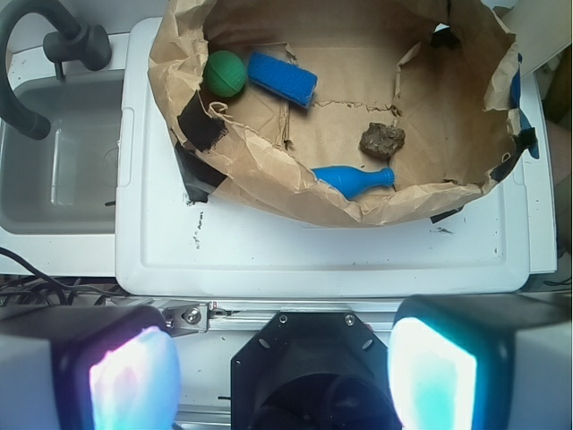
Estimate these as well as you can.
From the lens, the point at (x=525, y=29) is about twenty-five centimetres away.
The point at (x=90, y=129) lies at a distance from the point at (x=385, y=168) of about thirty-seven centimetres.
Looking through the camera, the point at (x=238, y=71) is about twenty-seven centimetres away.
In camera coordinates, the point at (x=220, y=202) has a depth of twenty-nine centimetres.
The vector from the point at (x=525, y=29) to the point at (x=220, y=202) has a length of thirty-four centimetres.
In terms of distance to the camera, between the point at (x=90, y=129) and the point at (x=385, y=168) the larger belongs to the point at (x=90, y=129).
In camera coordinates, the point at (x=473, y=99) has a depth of twenty-five centimetres.
